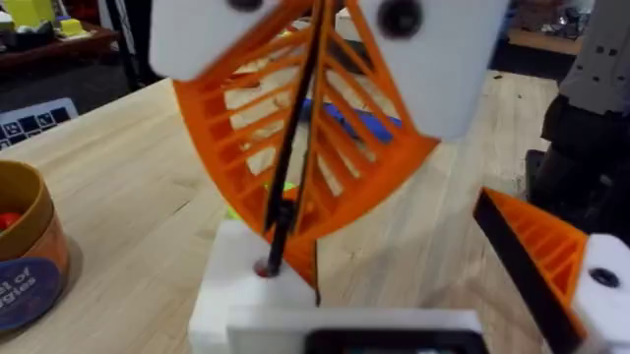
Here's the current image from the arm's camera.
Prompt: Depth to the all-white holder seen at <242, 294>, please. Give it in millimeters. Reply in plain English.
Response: Depth: 122 mm.

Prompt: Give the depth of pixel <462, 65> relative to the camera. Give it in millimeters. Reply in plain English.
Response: It's about 106 mm away.

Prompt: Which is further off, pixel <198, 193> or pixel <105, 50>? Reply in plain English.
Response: Pixel <105, 50> is deeper.

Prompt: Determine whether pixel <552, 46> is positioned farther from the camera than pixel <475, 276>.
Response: yes

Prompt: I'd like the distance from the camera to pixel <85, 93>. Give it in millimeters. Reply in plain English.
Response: I'd say 2899 mm.

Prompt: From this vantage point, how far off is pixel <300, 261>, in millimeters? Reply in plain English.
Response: Maybe 147 mm.

